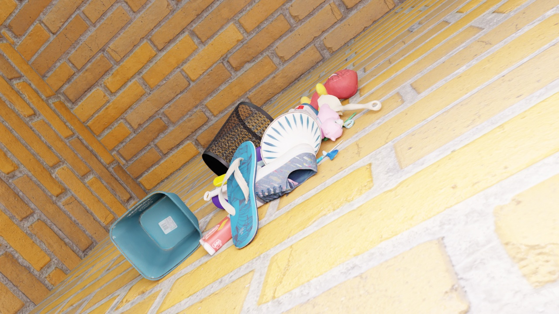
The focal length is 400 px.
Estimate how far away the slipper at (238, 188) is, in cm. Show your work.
Opposite edges: (240, 144), (242, 248)
Real size across the view ≈ 24.1 cm
Apparent size = √((242 − 240)² + (248 − 144)²) = 104 px
Depth = focal length × real size ÷ apparent size = 400 × 24.1 ÷ 104 = 92.7 cm
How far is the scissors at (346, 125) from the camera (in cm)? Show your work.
Opposite edges: (323, 140), (356, 112)
Real size across the view ≈ 12.3 cm
Apparent size = √((356 − 323)² + (140 − 112)²) = 43 px
Depth = focal length × real size ÷ apparent size = 400 × 12.3 ÷ 43 = 114.4 cm
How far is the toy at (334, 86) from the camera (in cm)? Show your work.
Opposite edges: (310, 98), (357, 80)
Real size across the view ≈ 17.8 cm
Apparent size = √((357 − 310)² + (98 − 80)²) = 50 px
Depth = focal length × real size ÷ apparent size = 400 × 17.8 ÷ 50 = 142.4 cm
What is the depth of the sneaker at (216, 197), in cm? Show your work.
Opposite edges: (261, 152), (214, 205)
Real size across the view ≈ 22.2 cm
Apparent size = √((261 − 214)² + (205 − 152)²) = 71 px
Depth = focal length × real size ÷ apparent size = 400 × 22.2 ÷ 71 = 125.1 cm
